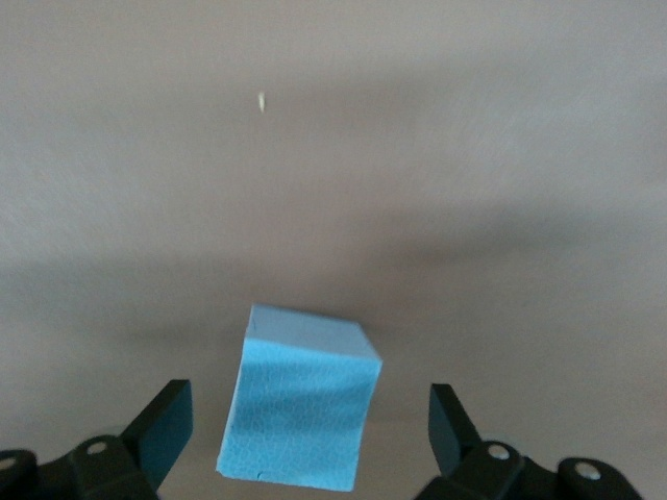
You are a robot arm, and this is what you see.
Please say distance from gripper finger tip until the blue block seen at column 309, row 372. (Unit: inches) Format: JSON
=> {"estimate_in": 0.6}
